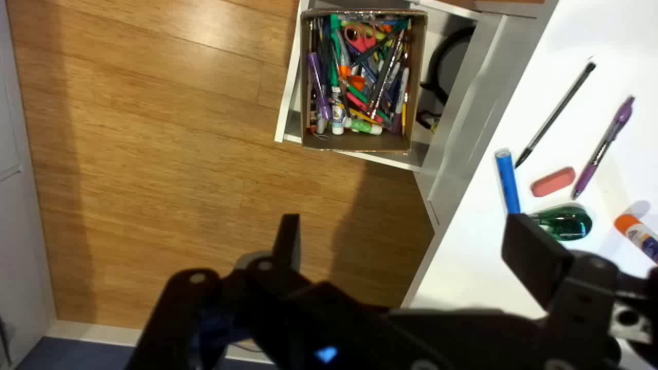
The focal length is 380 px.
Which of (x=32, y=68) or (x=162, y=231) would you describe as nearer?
(x=32, y=68)

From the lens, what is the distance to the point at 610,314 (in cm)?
8.7

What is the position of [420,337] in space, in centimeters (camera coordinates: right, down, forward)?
(2.0, 3.4, 8.5)

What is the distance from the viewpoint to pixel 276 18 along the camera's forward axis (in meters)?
1.123

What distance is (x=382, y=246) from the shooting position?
1.509 m

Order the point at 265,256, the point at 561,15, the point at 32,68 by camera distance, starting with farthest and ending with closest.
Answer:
the point at 32,68 > the point at 561,15 > the point at 265,256

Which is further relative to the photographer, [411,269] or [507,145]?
[411,269]

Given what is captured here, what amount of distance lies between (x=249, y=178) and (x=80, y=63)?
0.644 meters

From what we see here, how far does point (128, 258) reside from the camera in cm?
156.5

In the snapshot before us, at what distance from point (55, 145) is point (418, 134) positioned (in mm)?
1273

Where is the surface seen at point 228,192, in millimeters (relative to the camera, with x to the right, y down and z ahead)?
(-385, 19, 1404)

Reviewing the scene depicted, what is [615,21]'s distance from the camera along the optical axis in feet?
1.359

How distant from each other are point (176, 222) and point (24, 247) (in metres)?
0.554

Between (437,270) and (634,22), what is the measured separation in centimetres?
39.1

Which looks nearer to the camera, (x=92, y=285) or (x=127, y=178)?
(x=127, y=178)

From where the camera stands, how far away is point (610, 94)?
45.0 cm

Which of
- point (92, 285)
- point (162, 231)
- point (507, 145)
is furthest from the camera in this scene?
point (92, 285)

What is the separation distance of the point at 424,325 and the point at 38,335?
6.802 feet

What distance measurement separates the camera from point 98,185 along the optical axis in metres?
1.409

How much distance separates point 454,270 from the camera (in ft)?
1.913

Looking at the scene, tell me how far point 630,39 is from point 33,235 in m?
1.836

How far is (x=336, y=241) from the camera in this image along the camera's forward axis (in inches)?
59.00

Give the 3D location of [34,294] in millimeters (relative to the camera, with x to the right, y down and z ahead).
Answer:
(-1206, 436, 1532)
